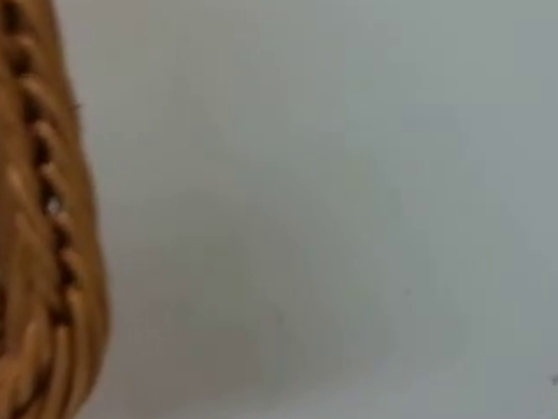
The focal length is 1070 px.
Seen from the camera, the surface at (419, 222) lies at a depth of 43.9 cm.
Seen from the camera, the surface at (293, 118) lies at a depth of 45.7 cm.
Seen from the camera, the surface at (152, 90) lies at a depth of 46.0 cm.
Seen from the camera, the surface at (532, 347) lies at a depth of 41.8 cm.
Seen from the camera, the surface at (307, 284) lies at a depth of 42.7 cm.
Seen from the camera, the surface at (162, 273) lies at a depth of 42.7 cm.
